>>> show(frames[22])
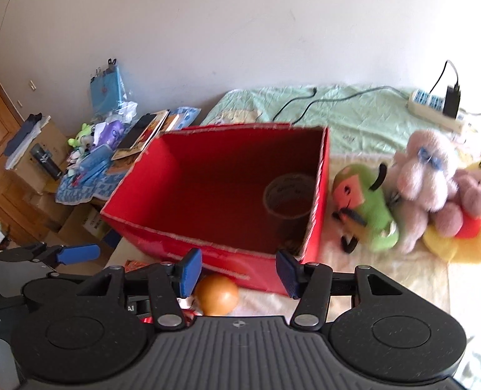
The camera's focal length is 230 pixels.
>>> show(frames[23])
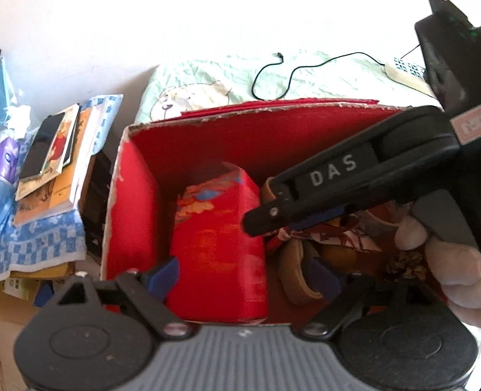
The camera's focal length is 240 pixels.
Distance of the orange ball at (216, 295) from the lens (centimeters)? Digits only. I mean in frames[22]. 26.1
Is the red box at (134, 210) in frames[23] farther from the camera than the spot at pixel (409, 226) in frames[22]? No
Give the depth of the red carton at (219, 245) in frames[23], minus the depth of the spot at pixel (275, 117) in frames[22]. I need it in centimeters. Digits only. -35.6
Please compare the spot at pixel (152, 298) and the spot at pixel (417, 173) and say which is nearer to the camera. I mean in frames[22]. spot at pixel (152, 298)
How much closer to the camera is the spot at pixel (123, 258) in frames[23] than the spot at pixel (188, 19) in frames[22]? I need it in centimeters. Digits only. 40.9
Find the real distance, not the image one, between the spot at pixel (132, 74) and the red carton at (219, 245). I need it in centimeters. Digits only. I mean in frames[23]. 53.6
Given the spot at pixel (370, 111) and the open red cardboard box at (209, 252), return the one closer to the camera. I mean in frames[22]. open red cardboard box at (209, 252)
